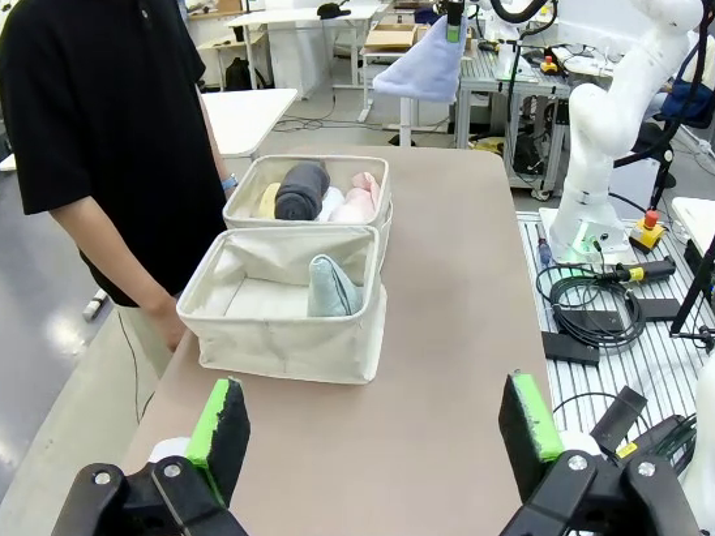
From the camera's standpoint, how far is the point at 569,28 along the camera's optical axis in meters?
2.46

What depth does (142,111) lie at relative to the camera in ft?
2.33

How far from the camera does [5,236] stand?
267.9 centimetres

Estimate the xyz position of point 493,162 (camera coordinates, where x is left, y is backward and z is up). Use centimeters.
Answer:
(-36.1, -119.6, 28.0)

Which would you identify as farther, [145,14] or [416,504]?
[145,14]

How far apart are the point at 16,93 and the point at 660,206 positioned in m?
3.33

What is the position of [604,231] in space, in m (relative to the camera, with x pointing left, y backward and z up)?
(-0.620, -1.073, 0.090)

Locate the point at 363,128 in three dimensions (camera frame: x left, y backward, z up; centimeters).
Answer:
(-4.9, -395.7, 120.4)

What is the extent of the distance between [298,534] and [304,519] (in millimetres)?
21

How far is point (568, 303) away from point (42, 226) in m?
3.18

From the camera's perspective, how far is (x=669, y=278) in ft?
3.31

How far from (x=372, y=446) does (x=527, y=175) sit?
2583 millimetres

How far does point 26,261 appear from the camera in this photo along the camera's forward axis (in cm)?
243.3

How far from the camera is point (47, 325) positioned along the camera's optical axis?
6.633 ft

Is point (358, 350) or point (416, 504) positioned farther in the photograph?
point (358, 350)

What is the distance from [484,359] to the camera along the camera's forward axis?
27.83 inches

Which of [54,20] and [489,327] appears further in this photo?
[489,327]

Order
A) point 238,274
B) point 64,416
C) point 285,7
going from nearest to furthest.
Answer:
point 238,274
point 64,416
point 285,7

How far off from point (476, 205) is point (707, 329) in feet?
1.97

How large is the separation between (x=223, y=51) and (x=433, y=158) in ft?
12.04

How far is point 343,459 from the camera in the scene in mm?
590

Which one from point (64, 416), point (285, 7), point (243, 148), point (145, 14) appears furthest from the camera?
point (285, 7)

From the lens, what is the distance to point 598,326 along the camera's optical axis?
90.8cm
